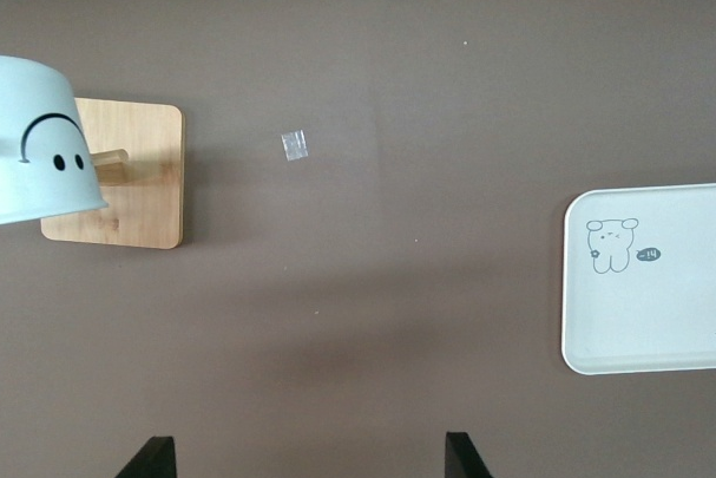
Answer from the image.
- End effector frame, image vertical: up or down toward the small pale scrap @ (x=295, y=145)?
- up
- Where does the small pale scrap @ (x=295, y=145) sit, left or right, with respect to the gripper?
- left
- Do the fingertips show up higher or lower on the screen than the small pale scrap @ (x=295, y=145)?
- lower
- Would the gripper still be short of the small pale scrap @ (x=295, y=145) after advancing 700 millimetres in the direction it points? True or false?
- false
